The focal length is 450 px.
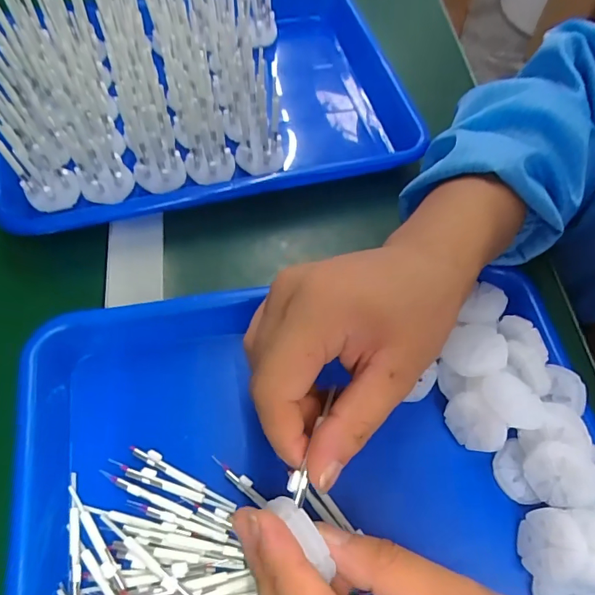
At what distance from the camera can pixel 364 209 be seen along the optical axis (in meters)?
0.385

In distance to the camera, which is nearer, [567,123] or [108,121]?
[567,123]

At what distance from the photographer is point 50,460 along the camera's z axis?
0.822 feet

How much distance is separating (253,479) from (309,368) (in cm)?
10.9

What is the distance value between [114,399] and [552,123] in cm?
31.6

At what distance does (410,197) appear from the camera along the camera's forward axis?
31.4 centimetres

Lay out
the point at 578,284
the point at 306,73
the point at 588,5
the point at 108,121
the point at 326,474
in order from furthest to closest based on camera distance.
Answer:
the point at 588,5 > the point at 306,73 > the point at 108,121 > the point at 578,284 > the point at 326,474

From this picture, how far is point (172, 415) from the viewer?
269mm

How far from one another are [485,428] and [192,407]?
0.177m

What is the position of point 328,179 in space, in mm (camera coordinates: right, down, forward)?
(25, -90, 374)

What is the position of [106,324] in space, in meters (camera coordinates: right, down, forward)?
(-0.119, 0.019, 0.280)

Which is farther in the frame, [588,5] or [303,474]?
[588,5]

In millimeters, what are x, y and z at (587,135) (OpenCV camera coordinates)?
(176, -96, 284)

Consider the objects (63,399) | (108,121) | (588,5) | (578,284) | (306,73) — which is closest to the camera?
(63,399)

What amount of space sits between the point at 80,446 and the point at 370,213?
27.7 centimetres

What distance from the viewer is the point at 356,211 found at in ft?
1.263

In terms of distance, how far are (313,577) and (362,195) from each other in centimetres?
30.5

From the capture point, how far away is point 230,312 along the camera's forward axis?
0.951ft

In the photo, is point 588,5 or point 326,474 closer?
point 326,474

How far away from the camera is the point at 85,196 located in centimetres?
35.5

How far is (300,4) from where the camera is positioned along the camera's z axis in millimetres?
480

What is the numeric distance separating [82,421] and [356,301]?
185 mm

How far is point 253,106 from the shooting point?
400mm
